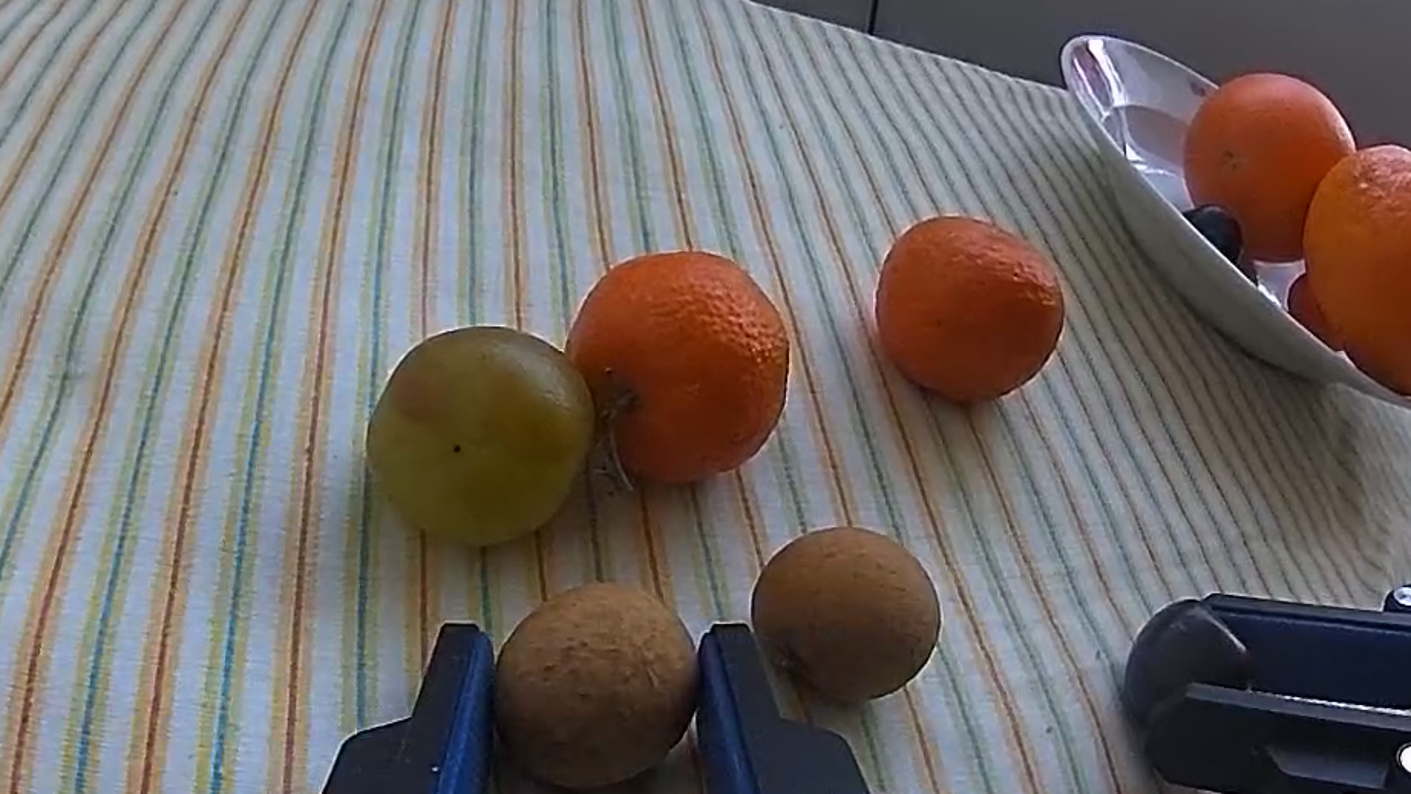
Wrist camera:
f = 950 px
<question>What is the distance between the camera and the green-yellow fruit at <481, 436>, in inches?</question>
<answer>5.1 inches</answer>
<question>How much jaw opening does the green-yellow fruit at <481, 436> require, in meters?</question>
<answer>0.031 meters</answer>
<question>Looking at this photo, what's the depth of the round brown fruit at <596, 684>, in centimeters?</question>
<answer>10.9 centimeters</answer>
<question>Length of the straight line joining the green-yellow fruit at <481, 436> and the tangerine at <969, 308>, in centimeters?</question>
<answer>9.8 centimeters</answer>
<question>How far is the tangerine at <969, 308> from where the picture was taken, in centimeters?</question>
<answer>17.0 centimeters</answer>
